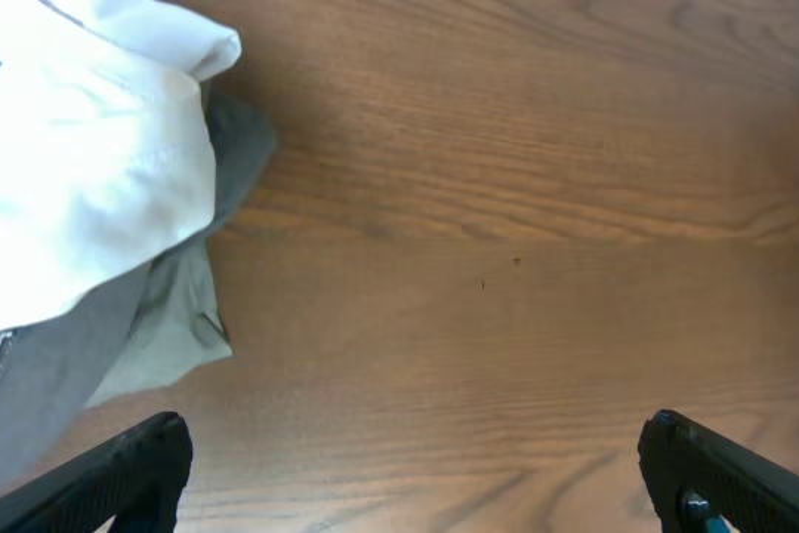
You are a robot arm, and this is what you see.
For the fingertips to meet the white garment at (77, 153), what sideways, vertical and forward/back shift is required (metres)? Answer: 0.127 metres to the left / 0.032 metres up / 0.108 metres forward
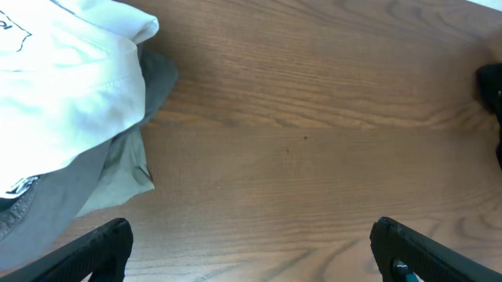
For the fingertips to meet the white garment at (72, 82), what sideways, vertical and forward/back shift is required (metres)? Answer: 0.127 metres to the left / 0.031 metres up / 0.107 metres forward
